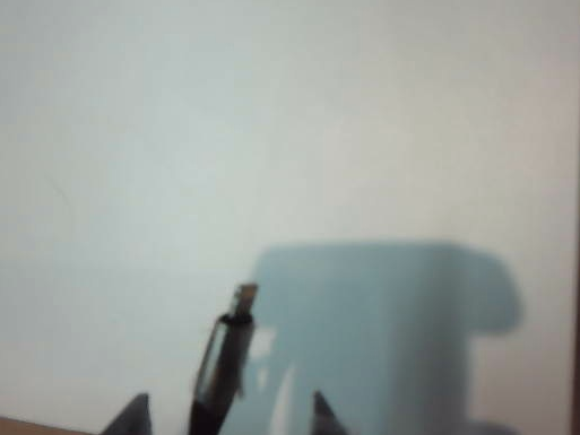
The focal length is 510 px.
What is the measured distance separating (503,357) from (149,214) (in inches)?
5.01

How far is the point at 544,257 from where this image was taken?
151 millimetres

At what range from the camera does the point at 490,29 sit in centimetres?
15.5

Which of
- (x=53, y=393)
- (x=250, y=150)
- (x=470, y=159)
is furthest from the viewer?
(x=53, y=393)

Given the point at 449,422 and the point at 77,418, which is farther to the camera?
the point at 77,418

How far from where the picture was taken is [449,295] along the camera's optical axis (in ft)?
0.519

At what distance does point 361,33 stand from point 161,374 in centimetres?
13.8

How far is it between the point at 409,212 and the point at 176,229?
0.082m

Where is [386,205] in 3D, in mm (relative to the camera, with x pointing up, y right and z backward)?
(4, 31, -164)

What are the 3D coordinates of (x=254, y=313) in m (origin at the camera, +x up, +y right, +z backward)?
(-0.033, -0.012, -0.177)

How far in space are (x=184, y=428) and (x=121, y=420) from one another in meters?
0.107

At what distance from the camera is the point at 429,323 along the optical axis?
6.30 inches

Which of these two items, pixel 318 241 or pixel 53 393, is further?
pixel 53 393

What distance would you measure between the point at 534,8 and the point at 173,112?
0.122 meters

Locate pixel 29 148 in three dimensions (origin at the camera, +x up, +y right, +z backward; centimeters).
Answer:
(2.8, -10.5, -20.6)

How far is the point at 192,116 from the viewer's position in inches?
7.25

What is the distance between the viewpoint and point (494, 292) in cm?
15.5

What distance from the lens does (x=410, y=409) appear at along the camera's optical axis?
0.530 ft

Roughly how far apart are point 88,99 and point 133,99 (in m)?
0.020

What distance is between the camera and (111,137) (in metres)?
0.194

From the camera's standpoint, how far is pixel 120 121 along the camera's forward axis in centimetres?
19.3

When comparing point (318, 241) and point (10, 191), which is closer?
point (318, 241)

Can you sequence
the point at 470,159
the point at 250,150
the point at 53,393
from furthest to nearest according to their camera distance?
the point at 53,393 → the point at 250,150 → the point at 470,159
